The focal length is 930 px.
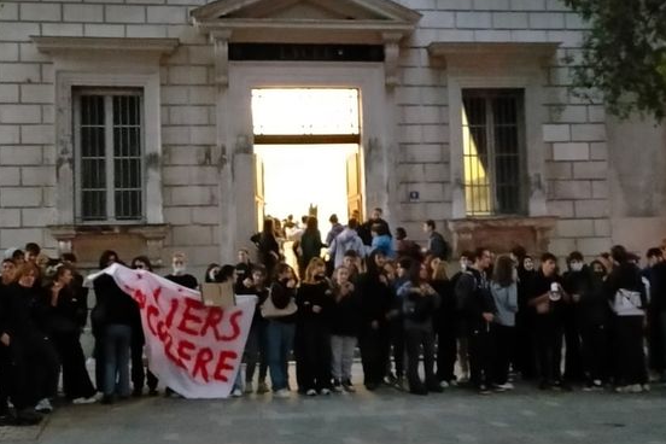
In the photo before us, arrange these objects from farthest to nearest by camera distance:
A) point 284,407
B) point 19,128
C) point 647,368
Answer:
1. point 19,128
2. point 647,368
3. point 284,407

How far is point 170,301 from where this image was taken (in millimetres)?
12419

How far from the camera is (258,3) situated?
701 inches

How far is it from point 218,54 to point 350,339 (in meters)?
7.35

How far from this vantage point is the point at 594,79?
16.6 metres

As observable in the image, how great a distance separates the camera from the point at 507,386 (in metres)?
12.8

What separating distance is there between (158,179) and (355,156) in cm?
407

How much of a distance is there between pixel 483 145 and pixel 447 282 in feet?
22.1

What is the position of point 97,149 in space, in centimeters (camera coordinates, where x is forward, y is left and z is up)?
(1794, 452, 140)

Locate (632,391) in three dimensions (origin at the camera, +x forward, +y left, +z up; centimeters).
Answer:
(1249, -401, -227)

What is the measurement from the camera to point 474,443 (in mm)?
9090

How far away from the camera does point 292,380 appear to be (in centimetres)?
1381

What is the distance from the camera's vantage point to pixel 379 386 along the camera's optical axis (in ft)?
42.5

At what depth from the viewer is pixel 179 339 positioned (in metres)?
12.4

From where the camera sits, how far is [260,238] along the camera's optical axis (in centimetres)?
1745

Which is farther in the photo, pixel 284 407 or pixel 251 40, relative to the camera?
pixel 251 40

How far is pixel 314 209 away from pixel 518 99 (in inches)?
216

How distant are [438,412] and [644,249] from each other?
997 cm

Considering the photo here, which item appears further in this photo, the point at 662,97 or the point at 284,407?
the point at 662,97

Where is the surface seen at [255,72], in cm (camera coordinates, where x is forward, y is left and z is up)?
(1810, 151, 288)

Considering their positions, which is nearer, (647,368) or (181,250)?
(647,368)

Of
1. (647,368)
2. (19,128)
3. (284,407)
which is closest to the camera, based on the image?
(284,407)

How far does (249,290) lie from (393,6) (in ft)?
25.3
